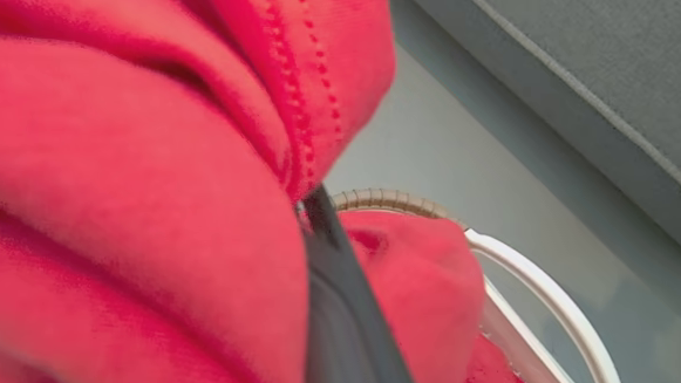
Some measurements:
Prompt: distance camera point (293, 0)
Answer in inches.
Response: 3.2 inches from the camera.

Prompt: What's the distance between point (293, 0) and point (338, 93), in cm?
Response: 1.6 centimeters

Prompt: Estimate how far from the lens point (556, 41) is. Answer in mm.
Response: I'd say 462 millimeters.

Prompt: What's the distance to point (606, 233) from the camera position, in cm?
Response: Roughly 56.1 centimeters.

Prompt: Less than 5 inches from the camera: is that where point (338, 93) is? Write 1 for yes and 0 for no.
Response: 1

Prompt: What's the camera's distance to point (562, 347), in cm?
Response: Depth: 49.8 centimeters.

